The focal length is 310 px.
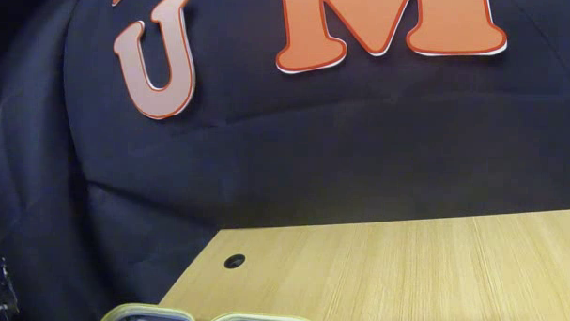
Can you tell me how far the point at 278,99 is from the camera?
545 mm

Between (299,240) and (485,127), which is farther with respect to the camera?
(299,240)

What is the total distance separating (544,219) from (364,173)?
41.8 centimetres

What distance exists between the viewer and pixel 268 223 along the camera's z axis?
2.423ft

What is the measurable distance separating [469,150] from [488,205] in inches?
6.16

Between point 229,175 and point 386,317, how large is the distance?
470 mm

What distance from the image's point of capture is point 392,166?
53.6 cm

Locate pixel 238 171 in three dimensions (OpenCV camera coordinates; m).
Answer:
(-0.105, 0.023, 0.671)

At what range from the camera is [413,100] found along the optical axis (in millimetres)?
455

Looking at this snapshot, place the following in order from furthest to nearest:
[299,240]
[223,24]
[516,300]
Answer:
[299,240], [223,24], [516,300]

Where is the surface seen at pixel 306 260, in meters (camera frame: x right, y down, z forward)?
(0.037, 0.230, 0.593)

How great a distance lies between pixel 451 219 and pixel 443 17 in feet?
1.54

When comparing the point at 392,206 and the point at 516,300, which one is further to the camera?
the point at 392,206

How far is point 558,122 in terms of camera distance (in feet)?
1.19

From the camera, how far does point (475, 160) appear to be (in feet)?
1.52

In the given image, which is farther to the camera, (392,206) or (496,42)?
(392,206)

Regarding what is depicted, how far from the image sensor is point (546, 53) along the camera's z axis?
1.055 ft

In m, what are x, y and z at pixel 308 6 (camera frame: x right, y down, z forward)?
(0.009, -0.284, 0.436)

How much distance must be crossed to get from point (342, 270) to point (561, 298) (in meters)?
0.40

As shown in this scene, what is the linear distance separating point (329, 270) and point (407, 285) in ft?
0.52

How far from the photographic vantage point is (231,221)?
778 millimetres

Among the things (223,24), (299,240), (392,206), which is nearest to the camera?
(223,24)

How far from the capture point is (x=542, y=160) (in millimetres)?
407
